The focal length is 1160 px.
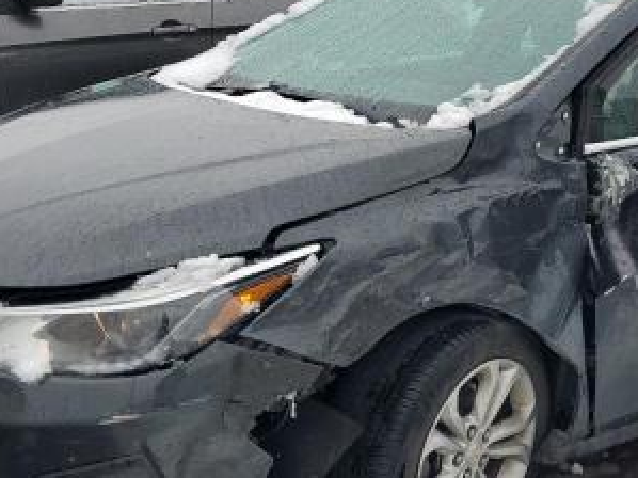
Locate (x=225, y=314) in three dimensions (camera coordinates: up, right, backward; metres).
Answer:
(-0.15, -0.18, -2.28)

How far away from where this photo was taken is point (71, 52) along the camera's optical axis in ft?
18.8

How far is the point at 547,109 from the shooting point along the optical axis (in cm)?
278

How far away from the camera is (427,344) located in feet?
8.45

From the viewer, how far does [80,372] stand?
2.25m

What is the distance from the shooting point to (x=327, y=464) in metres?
2.44

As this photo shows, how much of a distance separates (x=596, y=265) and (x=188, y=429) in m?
1.13

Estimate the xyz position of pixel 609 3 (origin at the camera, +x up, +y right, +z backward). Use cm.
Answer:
(62, 76, -300)

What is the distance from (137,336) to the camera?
2255 mm

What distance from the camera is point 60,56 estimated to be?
5.73 metres

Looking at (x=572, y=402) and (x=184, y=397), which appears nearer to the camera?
(x=184, y=397)

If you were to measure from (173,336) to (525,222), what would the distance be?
0.91 metres

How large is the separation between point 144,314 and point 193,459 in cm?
30

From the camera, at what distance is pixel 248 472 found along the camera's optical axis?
7.73 ft

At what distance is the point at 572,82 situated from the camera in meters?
2.82

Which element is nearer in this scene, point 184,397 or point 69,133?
point 184,397

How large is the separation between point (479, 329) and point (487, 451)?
348mm

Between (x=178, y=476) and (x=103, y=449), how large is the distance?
154mm

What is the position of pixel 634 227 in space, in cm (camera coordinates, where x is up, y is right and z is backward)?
(3, 80, -288)

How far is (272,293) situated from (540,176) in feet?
2.59
